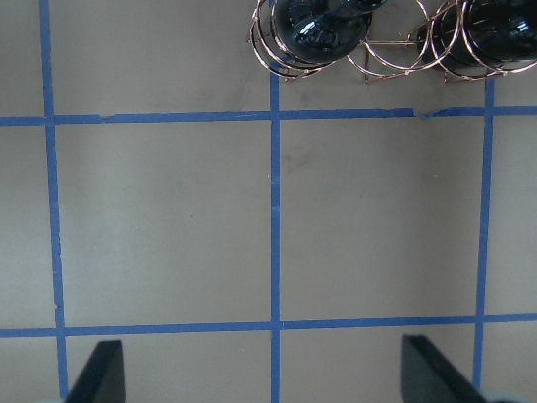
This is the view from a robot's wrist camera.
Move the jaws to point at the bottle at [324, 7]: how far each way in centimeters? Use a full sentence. The gripper is lined up with the bottle at [324, 7] once it moves 5.3 centimeters to the right and 15.4 centimeters up.
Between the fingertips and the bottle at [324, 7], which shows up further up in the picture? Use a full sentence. In the picture, the bottle at [324, 7] appears further up.
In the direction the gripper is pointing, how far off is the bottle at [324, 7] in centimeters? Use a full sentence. The remaining forward travel before the fingers are even with the bottle at [324, 7] is 15.6 centimeters.
